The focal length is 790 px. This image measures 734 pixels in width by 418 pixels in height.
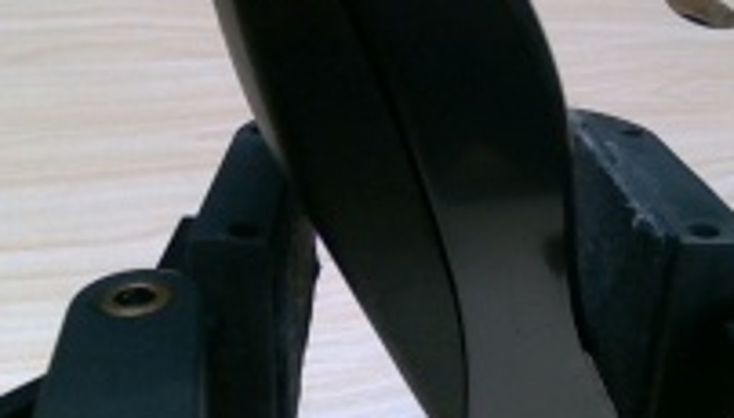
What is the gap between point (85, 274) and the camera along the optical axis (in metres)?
0.288

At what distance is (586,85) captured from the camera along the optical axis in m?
0.429

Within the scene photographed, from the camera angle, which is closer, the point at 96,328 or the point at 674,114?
the point at 96,328

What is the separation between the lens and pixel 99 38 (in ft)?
1.284

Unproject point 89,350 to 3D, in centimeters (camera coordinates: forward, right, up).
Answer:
(6.8, -2.4, -1.2)

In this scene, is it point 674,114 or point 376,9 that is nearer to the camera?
point 376,9

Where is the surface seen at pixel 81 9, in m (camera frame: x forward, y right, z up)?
(0.408, -0.148, 0.104)

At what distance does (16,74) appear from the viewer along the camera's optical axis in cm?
36.2

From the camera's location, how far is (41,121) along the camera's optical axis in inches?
13.46

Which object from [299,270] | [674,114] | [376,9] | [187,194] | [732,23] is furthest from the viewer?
[732,23]

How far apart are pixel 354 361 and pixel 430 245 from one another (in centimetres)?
20.7

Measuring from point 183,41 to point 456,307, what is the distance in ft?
1.140

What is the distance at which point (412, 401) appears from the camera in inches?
10.67

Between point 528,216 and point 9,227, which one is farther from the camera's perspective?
point 9,227

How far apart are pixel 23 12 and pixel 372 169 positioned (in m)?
0.381

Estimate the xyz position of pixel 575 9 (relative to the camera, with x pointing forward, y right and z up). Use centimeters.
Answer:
(49.2, 13.3, 12.7)

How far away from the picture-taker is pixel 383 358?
0.282 m

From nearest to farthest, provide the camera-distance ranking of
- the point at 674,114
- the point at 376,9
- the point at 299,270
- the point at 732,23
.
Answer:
the point at 376,9, the point at 299,270, the point at 674,114, the point at 732,23

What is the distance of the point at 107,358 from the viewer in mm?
67

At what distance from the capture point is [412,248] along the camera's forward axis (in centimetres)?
7.8

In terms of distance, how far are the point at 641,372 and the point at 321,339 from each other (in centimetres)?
20.5

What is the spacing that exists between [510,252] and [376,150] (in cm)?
1.8
